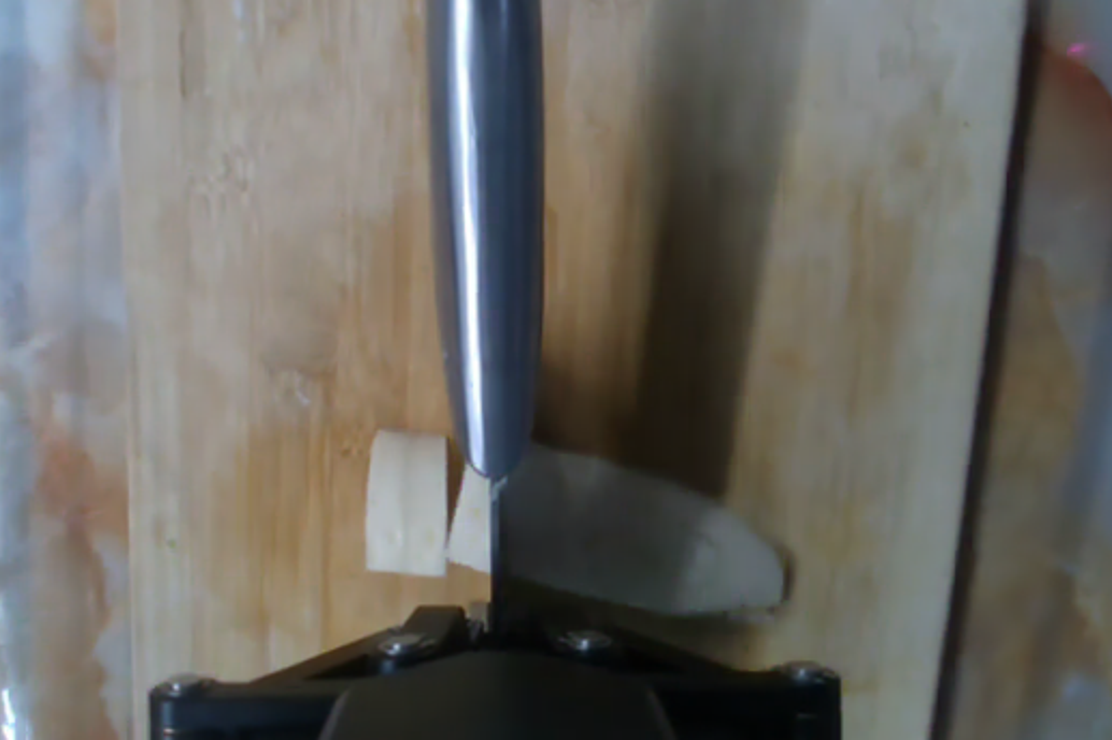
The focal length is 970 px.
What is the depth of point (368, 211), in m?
0.260
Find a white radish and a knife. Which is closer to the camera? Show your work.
White radish: at (616, 536), depth ≈ 26.6 cm
Knife: at (480, 222), depth ≈ 14.3 cm
Compare the depths: 14.3 < 26.6
Answer: knife
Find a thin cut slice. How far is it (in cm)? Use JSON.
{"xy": [401, 502], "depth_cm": 26.1}
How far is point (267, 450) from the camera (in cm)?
27.2
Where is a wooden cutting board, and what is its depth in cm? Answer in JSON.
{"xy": [250, 246], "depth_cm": 26.2}
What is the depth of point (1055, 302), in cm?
28.1
